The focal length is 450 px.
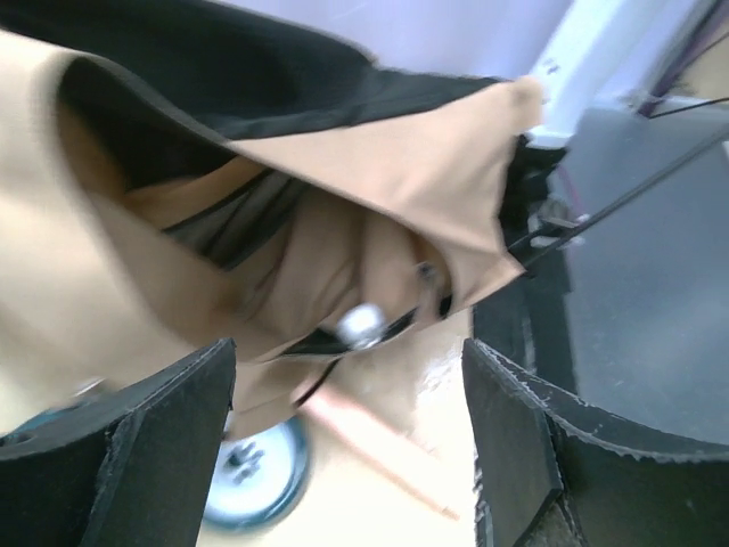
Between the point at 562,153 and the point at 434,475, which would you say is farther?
the point at 562,153

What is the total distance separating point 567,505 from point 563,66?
1.365ft

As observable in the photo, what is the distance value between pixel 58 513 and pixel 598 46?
17.58 inches

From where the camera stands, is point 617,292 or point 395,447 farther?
point 617,292

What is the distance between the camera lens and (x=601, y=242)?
577 millimetres

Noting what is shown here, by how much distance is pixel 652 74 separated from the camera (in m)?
0.69

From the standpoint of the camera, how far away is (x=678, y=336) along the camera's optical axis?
1.670 ft

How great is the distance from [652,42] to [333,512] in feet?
2.52

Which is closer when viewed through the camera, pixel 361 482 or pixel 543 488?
pixel 543 488

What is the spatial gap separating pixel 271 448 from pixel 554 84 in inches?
16.78

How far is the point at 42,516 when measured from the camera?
2.39 inches

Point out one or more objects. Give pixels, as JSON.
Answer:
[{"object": "silver knob", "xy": [362, 325]}]

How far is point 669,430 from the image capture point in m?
0.45

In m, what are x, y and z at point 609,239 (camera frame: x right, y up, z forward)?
(0.313, 0.049, 0.579)

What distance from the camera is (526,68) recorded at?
723 mm

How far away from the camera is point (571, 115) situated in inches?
16.77

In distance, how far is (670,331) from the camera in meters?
0.51

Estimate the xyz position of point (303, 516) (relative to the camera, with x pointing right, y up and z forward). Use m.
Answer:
(-0.061, -0.213, 0.392)
